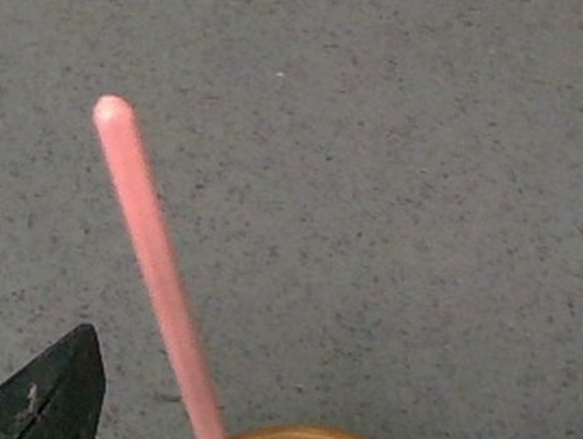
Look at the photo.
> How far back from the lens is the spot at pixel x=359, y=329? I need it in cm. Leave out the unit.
36.4
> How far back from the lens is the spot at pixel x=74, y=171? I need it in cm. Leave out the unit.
40.0
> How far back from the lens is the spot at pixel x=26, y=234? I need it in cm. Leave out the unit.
38.4
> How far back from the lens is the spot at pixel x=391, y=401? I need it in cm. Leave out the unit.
34.9
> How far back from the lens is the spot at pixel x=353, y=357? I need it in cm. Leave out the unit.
35.8
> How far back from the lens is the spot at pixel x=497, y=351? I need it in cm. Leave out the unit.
36.0
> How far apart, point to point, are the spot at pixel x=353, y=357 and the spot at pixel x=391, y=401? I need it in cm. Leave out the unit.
2.4
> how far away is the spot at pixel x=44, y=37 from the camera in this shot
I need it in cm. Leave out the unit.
43.9
